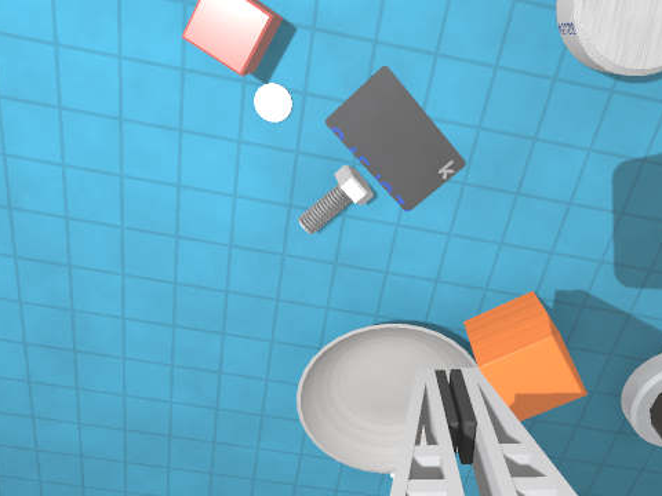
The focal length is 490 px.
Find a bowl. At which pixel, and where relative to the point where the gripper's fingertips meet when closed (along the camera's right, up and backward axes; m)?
(370,390), offset (0.010, -0.090, -0.308)

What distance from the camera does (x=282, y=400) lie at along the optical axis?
423 mm

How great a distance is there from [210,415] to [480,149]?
0.315 m

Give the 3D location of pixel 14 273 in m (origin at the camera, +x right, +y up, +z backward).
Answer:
(-0.236, -0.019, -0.389)

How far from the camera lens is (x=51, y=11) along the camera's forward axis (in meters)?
0.312

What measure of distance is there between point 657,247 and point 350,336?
236 millimetres

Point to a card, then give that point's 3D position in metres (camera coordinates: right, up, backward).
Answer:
(395, 139), at (0.043, 0.073, -0.326)

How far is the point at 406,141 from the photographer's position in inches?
12.81

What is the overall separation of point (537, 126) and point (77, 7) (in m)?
0.296

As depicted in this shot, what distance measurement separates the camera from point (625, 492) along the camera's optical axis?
44.2 cm

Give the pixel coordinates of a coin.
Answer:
(273, 102)

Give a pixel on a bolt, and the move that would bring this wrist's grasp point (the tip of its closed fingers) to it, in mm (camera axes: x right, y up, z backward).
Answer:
(337, 199), offset (-19, 61, -227)

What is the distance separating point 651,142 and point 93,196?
386 mm

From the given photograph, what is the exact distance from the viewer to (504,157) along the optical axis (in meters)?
0.325

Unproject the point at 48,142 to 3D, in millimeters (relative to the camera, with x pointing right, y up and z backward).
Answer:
(-188, 71, -346)

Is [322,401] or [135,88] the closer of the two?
[135,88]

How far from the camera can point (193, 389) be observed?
424 millimetres

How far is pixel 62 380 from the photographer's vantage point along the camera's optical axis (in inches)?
16.88

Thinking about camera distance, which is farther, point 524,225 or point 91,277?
point 91,277

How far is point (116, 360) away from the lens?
0.416 m

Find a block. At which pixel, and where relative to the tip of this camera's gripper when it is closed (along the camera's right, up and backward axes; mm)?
(524,357), offset (107, -45, -221)

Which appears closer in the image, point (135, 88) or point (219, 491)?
point (135, 88)

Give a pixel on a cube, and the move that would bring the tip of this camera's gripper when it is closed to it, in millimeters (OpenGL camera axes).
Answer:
(233, 32), offset (-76, 147, -174)
